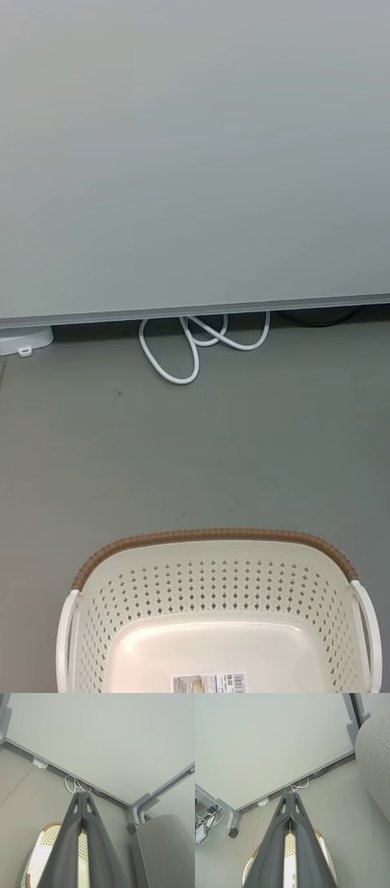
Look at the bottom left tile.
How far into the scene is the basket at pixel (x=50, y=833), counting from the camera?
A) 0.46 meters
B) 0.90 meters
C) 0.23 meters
A)
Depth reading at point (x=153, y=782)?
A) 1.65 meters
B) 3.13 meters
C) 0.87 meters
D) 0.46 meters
C)
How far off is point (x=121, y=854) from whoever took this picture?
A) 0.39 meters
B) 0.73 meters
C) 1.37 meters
B)
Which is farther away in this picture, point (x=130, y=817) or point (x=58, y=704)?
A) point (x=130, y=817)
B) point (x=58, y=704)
A)
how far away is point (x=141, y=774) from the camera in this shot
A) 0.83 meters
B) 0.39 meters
A)
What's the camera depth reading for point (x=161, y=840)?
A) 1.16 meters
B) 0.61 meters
B)
